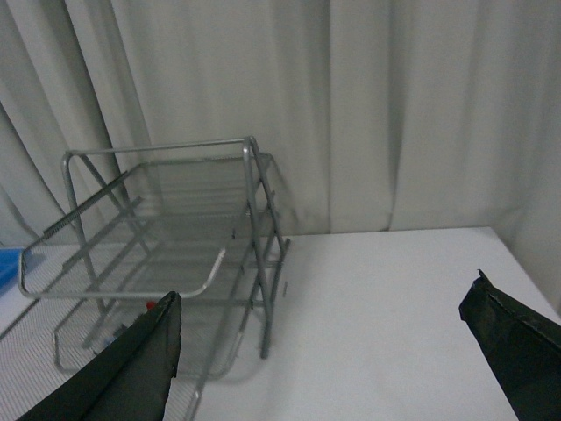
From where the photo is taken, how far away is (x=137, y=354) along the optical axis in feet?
0.24

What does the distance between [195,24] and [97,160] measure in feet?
0.97

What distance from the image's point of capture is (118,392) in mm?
69

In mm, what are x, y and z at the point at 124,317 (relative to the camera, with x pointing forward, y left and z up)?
(545, 246, -162)

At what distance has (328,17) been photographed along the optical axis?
491 mm

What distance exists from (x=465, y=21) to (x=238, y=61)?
32.0 centimetres

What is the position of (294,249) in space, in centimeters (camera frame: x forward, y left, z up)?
(67.0, -2.7, -6.7)

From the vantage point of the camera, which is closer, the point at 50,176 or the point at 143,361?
the point at 143,361

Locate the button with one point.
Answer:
(152,303)

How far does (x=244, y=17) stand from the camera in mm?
493

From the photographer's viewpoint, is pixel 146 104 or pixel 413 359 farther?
pixel 146 104

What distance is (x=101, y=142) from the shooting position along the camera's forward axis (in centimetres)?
62.2

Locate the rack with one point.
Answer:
[254, 201]

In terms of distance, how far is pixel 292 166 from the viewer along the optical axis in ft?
2.03

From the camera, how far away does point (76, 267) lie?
0.48 m

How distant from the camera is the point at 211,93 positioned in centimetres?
56.1

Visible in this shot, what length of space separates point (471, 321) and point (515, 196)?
62.1cm

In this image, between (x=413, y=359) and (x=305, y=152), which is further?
(x=305, y=152)
